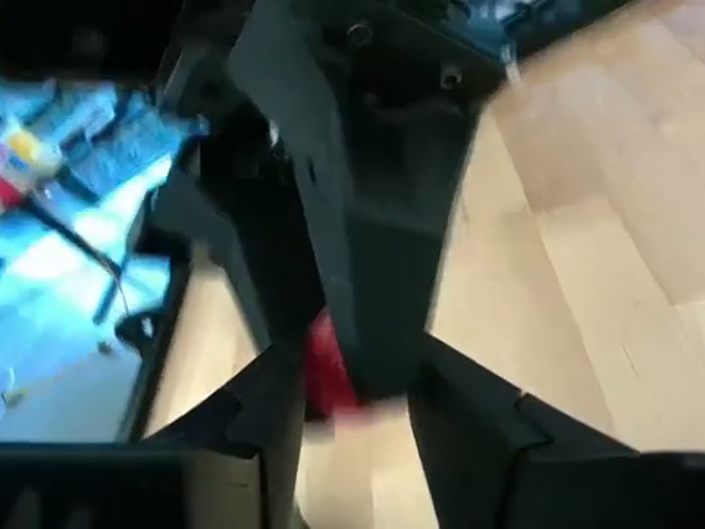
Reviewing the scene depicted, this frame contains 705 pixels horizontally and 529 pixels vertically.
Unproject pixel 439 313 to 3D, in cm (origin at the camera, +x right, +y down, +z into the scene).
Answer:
(6.2, 3.6, 35.0)

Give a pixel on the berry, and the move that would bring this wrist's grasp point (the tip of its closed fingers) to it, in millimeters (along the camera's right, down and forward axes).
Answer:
(329, 381), offset (-6, 4, -10)

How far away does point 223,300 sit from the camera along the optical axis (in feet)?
1.662

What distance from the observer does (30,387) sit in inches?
95.54

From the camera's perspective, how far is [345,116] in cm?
10.8

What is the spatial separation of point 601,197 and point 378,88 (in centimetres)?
27.6

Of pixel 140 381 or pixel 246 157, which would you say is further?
pixel 140 381

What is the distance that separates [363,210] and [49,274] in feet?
13.030

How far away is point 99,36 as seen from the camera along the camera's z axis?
0.130 m

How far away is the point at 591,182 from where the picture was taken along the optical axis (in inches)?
13.74

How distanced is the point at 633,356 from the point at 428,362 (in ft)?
0.731

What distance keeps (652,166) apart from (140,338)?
511 mm

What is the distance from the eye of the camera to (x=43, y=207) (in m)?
2.425

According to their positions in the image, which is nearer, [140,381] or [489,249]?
[489,249]

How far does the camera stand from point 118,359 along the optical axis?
2135mm

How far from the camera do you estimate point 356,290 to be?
0.101 metres

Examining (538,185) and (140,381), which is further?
(140,381)

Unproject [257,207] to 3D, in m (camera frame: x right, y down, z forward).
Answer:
(-0.031, -0.019, 0.155)
